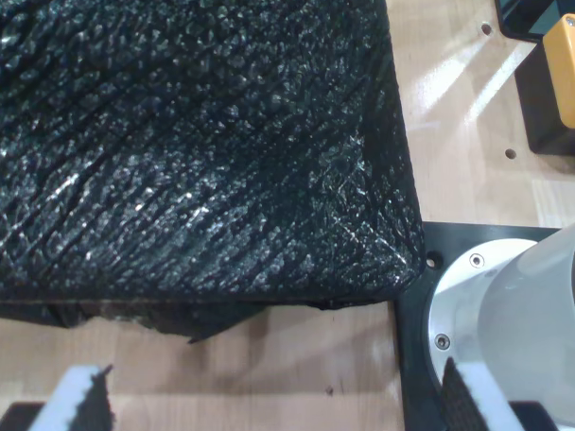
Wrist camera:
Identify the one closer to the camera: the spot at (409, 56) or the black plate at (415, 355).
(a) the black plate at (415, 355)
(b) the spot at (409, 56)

a

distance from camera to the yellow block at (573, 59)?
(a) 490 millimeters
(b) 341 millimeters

b

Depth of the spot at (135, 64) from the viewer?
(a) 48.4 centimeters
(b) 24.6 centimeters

b

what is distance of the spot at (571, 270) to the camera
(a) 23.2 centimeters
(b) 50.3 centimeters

a

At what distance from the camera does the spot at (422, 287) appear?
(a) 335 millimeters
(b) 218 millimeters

a

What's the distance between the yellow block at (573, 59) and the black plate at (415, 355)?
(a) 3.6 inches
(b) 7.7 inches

b

